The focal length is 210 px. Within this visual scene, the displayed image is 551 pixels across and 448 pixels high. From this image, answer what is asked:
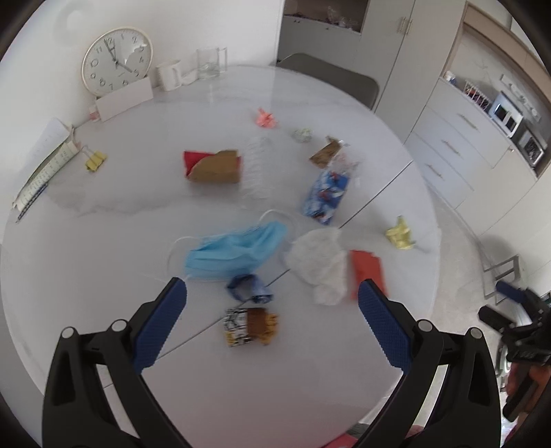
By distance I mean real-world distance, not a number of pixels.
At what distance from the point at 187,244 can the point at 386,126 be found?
64.2cm

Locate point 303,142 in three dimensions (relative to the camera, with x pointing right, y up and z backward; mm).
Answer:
(69, 177, -433)

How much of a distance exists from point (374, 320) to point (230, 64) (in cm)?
99.1

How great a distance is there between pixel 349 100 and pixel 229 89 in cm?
40.2

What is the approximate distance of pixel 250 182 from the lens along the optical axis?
35.6 cm

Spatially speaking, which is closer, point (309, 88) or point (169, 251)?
point (169, 251)

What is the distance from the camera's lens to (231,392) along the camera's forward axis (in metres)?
0.190

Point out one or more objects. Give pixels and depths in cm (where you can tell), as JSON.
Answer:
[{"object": "yellow clip", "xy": [95, 161], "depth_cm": 34.2}, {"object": "notebook", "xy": [45, 162]}, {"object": "blue wrapper", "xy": [250, 289], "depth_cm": 23.5}, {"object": "round white table", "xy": [103, 241], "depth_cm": 26.7}, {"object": "crumpled white tissue", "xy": [320, 262], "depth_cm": 28.4}, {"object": "blue face mask", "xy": [238, 250], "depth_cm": 23.4}]

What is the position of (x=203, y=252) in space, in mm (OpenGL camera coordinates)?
(-84, -35, -252)

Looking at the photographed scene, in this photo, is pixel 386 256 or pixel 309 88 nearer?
pixel 386 256

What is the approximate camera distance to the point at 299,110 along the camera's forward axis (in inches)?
20.20

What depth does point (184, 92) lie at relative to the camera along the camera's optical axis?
21.15 inches

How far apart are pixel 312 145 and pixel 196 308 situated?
0.382 metres

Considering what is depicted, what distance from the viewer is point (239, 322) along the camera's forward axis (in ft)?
0.735

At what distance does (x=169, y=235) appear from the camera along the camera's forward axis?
0.949 feet

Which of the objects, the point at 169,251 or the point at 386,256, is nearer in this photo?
the point at 169,251

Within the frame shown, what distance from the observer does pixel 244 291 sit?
9.36 inches

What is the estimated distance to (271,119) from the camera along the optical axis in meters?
0.441
